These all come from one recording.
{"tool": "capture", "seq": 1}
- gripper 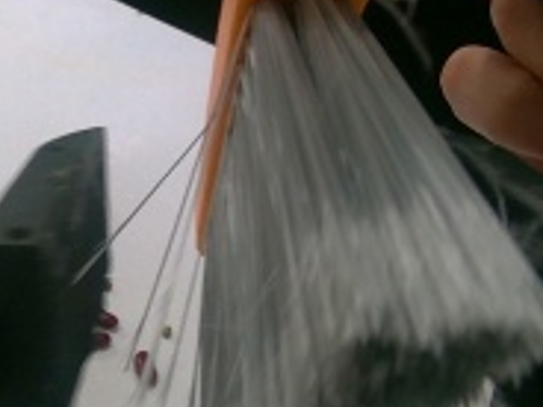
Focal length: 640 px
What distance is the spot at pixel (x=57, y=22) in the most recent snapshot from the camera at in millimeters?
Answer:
514
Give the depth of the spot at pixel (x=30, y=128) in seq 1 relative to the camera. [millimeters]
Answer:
376
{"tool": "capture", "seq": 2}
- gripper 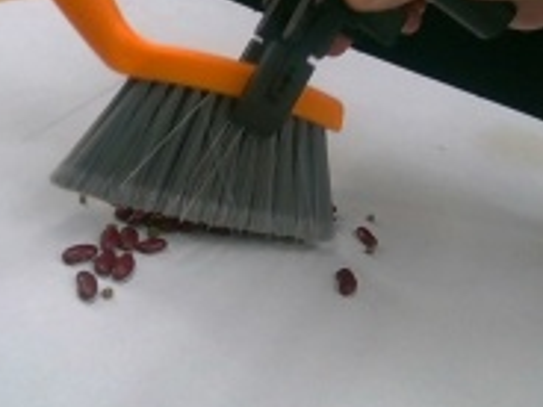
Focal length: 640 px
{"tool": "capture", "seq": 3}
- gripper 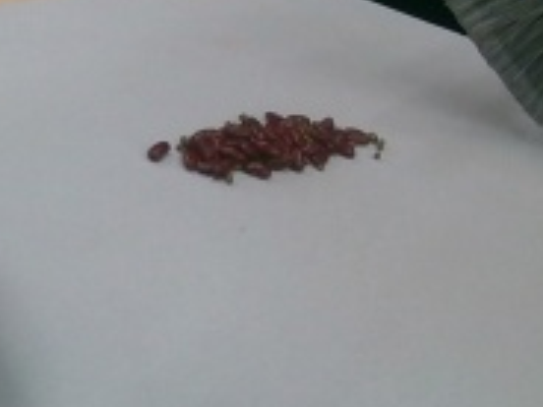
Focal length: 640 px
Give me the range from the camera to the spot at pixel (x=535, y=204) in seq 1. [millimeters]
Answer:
88
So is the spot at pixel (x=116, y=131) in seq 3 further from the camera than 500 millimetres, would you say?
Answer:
no
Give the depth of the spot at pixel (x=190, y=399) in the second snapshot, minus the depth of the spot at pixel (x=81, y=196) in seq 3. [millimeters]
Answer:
-56
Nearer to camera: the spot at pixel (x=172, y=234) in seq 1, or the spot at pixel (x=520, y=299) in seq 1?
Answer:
spot at pixel (x=520, y=299) in seq 1
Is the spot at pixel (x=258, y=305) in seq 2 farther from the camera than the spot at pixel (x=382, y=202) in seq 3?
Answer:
no
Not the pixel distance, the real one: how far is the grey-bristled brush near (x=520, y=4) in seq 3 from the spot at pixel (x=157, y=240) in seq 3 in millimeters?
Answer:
292
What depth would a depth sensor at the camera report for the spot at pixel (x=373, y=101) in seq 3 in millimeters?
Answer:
459
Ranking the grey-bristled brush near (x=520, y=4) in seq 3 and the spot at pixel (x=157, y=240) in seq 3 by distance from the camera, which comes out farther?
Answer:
grey-bristled brush near (x=520, y=4) in seq 3
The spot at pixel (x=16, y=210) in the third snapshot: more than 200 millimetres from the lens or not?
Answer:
yes
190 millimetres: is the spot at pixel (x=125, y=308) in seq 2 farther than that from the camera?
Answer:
yes
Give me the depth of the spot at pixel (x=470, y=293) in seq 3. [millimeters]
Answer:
304
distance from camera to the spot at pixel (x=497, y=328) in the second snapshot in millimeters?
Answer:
329
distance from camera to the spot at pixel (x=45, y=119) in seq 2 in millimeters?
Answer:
375
